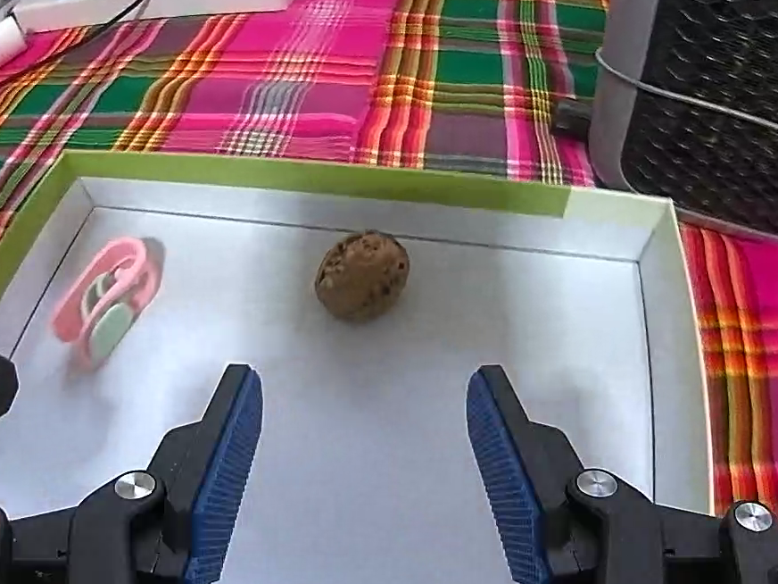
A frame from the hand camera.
> If this shot were displayed mirrored, like a selfie preview, is the walnut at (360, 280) on the left or right of the grey heater?
right
> If the grey heater were nudged slightly rightward in the image, would it get farther sideways from the walnut?
yes
